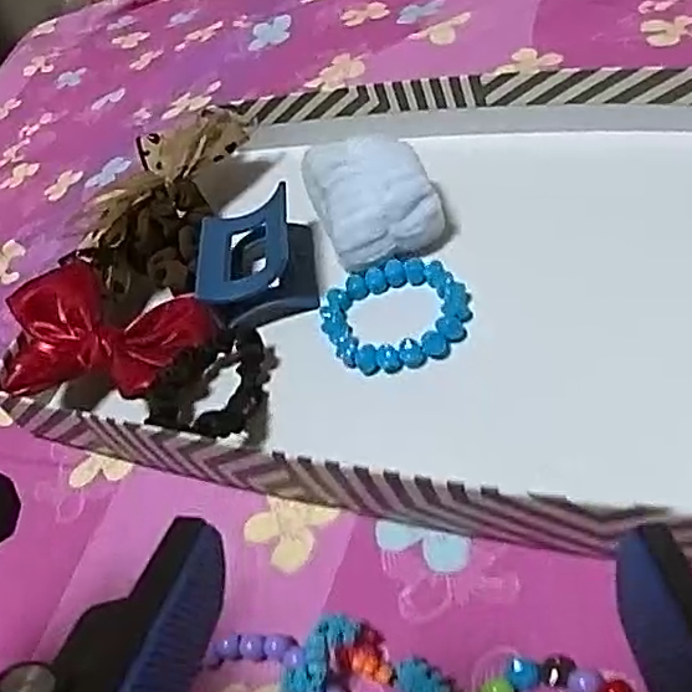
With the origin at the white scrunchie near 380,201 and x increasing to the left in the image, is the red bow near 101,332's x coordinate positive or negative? positive
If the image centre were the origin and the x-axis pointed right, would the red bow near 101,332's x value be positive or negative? negative
